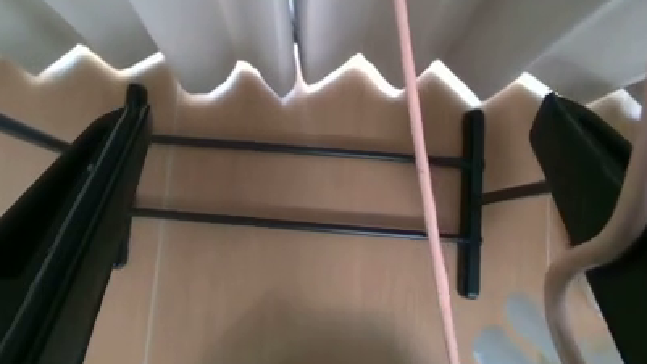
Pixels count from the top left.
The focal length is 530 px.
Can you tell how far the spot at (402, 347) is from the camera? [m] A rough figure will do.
I'd estimate 1.13 m.
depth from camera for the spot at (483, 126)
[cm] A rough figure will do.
The depth is 117 cm.
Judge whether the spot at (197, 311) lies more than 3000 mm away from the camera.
no
